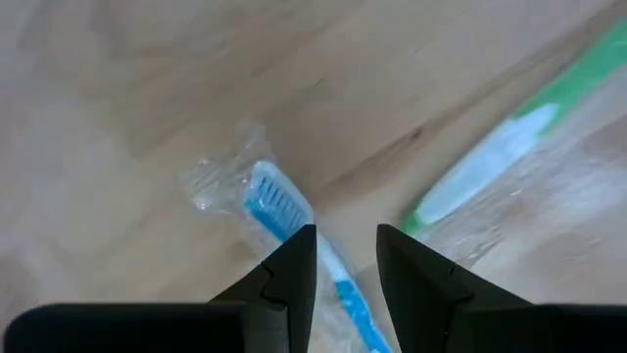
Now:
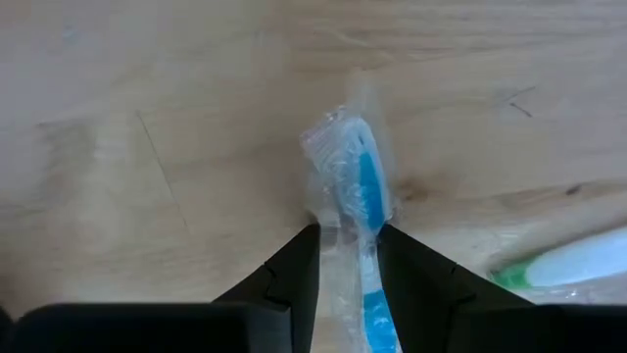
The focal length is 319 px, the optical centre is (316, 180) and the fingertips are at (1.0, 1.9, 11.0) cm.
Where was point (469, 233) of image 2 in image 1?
[362, 202]
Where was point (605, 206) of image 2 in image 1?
[451, 135]
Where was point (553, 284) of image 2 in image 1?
[440, 217]
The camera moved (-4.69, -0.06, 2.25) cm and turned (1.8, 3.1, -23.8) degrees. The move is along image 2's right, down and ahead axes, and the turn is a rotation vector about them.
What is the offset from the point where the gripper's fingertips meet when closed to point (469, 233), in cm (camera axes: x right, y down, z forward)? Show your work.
Same point in image 1: (362, 202)
Lens distortion: small
Corrected for the turn = (362, 202) rotated by (-1.8, -3.1, 23.8) degrees = (330, 225)
Parallax in x = 330 - 469 = -139 px
Pixels from centre = 330 - 316 = 14 px
Depth = (focal length * move right - pixels from centre * move ahead) / parallax = (319 * (-4.69) - 14 * 2.25) / (-139) = (-1496.11 - 31.5) / (-139) = -1527.61 / (-139) = 11.0 cm
Right of the camera = (x - centre x) * depth / focal length = (469 - 316) * 11.0 / 319 = 5.3 cm
Down from the camera = (y - centre y) * depth / focal length = (233 - 180) * 11.0 / 319 = 1.8 cm
Offset = (right, down, depth) - fingertips = (5.3, 1.8, 11.0) - (1.0, 1.9, 11.0) = (4.3, -0.1, 0.0) cm
Between the fingers? maybe
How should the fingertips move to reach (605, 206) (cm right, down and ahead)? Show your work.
Same point in image 1: (451, 135)
Lens distortion: small
Corrected for the turn = (451, 135) rotated by (-1.8, -3.1, 23.8) degrees = (436, 199)
Parallax in x = 436 - 605 = -169 px
Pixels from centre = 436 - 316 = 120 px
Depth = (focal length * move right - pixels from centre * move ahead) / parallax = (319 * (-4.69) - 120 * 2.25) / (-169) = (-1496.11 - 270) / (-169) = -1766.11 / (-169) = 10.5 cm
Right of the camera ≈ 9.7 cm
Down from the camera ≈ 0.9 cm
Offset = (right, down, depth) - fingertips = (9.7, 0.9, 10.5) - (1.0, 1.9, 11.0) = (8.7, -1.0, -0.5) cm
Between the fingers? no
